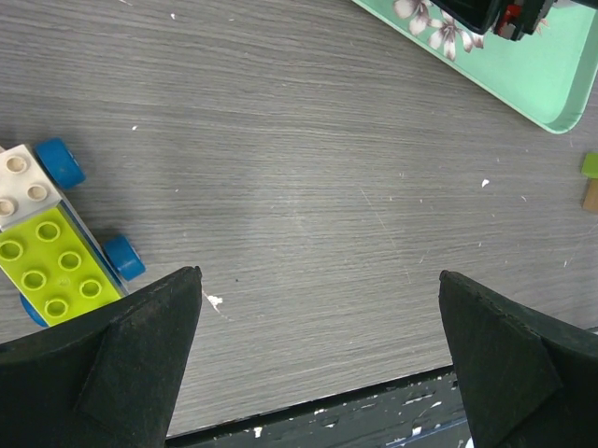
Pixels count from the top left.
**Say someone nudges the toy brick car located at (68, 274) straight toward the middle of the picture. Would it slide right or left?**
Right

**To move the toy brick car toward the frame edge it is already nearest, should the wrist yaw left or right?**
Right

